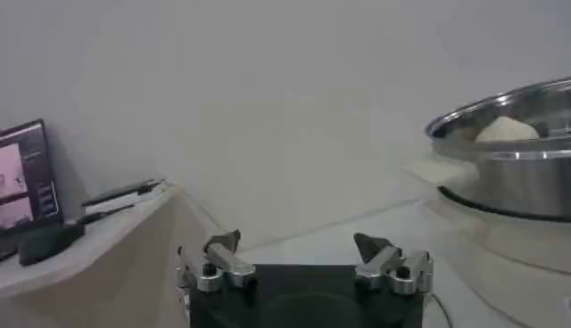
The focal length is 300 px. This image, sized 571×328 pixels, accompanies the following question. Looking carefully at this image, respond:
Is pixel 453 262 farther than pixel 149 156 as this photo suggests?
No

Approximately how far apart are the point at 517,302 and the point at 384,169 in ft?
1.272

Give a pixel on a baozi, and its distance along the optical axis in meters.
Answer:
(505, 131), 0.387 meters

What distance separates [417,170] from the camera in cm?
33.9

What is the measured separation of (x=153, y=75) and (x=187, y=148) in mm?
179

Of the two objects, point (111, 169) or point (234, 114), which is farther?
point (111, 169)

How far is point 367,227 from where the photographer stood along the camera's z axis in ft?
2.124

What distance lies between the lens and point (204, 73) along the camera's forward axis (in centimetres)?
64.9

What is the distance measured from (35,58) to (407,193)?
910 millimetres

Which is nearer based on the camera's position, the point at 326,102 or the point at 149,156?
the point at 326,102

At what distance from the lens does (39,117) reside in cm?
69.9

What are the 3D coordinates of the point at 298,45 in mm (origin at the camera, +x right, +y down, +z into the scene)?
(31, -253, 621)

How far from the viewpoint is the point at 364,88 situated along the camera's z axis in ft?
2.081

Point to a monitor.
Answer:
(22, 175)

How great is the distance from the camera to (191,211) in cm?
72.8

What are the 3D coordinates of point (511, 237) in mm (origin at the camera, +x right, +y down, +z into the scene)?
(225, 72, 288)

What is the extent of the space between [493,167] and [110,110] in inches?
29.16

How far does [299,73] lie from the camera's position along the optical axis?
635 mm

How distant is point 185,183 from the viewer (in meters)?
0.717
